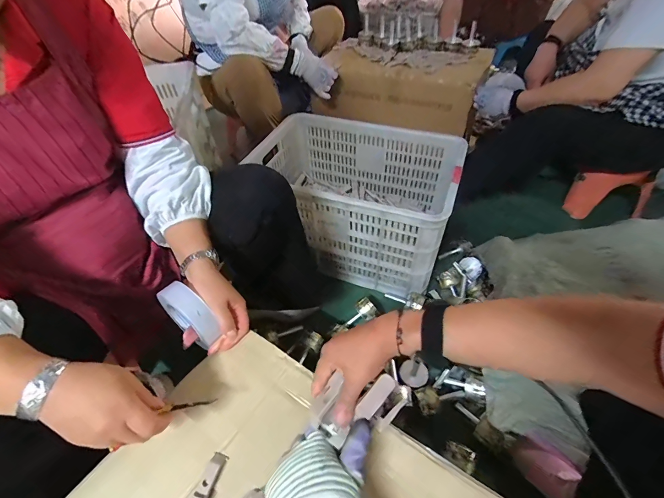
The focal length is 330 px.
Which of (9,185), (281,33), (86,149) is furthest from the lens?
(281,33)

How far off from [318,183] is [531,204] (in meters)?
0.803

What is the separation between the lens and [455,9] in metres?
1.545

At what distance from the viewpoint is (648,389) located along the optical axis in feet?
0.827

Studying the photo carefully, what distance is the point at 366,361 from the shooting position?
0.376 m

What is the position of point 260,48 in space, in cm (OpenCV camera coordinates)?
(-20.6, -58.0, 96.3)

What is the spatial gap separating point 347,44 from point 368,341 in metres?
1.258

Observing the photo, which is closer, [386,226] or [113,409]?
[113,409]

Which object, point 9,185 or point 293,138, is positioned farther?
point 293,138

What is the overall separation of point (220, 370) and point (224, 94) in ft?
2.865

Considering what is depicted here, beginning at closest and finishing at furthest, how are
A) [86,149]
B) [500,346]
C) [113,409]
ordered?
[500,346]
[113,409]
[86,149]

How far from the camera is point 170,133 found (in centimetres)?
59.1

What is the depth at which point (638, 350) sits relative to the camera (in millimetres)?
249

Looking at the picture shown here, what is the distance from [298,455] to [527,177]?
3.877ft

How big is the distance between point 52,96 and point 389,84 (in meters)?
1.035

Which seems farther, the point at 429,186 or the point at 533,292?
the point at 429,186

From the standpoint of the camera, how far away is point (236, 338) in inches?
20.41

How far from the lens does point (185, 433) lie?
0.449m

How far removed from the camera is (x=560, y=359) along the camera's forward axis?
28.2 cm

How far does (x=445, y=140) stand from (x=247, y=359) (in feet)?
2.449

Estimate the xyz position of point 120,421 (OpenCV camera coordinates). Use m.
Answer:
(-0.220, 0.179, 0.346)

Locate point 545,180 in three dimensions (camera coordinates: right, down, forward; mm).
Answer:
(728, -235, 1135)

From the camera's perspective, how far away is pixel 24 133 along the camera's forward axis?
0.434 meters
